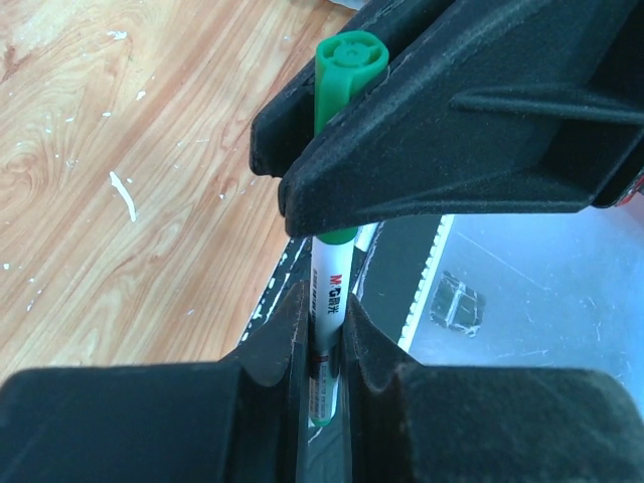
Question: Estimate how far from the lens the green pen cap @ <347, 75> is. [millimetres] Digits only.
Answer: 72

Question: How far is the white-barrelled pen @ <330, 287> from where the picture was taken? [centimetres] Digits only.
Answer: 11.4

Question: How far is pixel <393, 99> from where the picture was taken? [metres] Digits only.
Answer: 0.068

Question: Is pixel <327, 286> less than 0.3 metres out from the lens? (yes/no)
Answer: Yes

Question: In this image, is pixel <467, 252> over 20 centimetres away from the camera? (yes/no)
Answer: Yes

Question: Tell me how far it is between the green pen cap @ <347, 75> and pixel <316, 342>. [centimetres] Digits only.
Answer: 8.1

